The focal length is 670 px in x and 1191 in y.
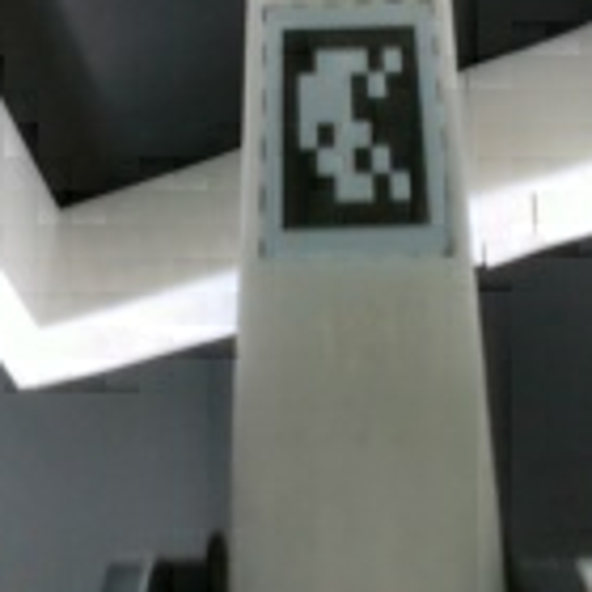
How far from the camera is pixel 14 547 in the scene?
1.299 ft

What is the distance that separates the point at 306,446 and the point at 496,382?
0.240m

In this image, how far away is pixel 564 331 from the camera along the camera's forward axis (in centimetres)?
28.1

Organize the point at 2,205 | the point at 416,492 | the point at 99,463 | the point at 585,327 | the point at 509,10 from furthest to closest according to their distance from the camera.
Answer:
1. the point at 99,463
2. the point at 585,327
3. the point at 2,205
4. the point at 509,10
5. the point at 416,492

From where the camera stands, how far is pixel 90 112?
8.98 inches

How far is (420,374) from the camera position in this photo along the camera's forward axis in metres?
0.081

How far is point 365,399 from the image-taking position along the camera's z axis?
8.0 cm

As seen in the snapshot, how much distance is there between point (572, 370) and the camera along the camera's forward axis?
0.296 m

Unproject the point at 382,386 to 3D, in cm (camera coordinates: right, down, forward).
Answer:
(1.0, 0.6, 8.0)

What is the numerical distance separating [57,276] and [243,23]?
8.8 cm

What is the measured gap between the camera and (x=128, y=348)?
239 mm

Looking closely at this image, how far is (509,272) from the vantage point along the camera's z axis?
0.263 meters

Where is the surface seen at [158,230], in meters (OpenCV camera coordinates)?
(-0.048, -0.013, 0.234)

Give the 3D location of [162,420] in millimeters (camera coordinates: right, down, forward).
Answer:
(-64, 34, 324)

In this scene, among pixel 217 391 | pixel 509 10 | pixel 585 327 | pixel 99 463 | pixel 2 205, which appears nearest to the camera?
pixel 509 10

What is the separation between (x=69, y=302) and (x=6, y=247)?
0.076 ft

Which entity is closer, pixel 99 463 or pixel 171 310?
pixel 171 310

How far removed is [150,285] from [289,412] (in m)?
0.156

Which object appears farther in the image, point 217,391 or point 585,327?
point 217,391

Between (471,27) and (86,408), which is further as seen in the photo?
(86,408)

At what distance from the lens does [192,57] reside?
0.706ft

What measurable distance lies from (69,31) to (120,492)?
183 millimetres
